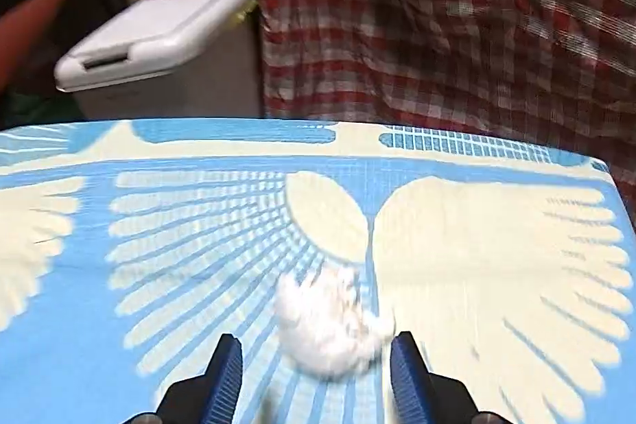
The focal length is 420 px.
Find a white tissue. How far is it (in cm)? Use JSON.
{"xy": [324, 331], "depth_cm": 14.8}
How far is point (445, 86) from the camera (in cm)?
49.1
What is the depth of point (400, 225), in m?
0.19
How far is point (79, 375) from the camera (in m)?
0.17
